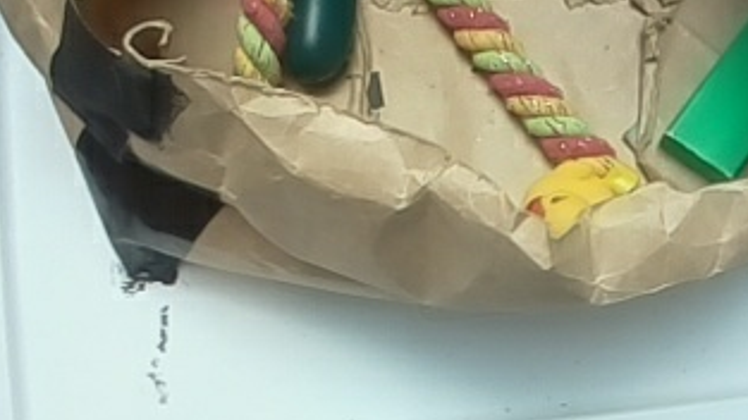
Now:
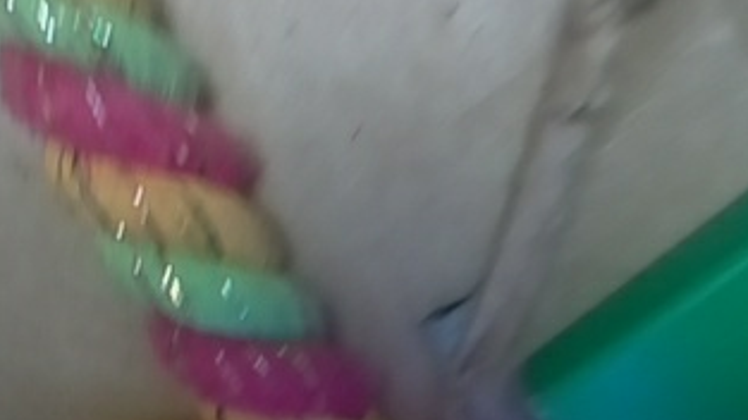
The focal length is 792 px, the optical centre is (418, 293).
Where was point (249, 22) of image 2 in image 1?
[552, 62]
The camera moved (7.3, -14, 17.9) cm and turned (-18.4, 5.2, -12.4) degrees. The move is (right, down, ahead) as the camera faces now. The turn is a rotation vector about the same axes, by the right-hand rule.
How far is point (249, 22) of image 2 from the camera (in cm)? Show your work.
Match in image 1: (552, 62)
Lens distortion: small
Corrected for the turn = (552, 62) rotated by (18.4, -5.2, 12.4) degrees = (577, -212)
Disparity in x = 577 - 249 = 328 px
Pixels from centre = 577 - 418 = 159 px
Depth = (focal length * move right - pixels from centre * move ahead) / disparity = (792 * 7.3 - 159 * 17.9) / 328 = (5781.6 - 2846.1) / 328 = 2935.5 / 328 = 8.9 cm
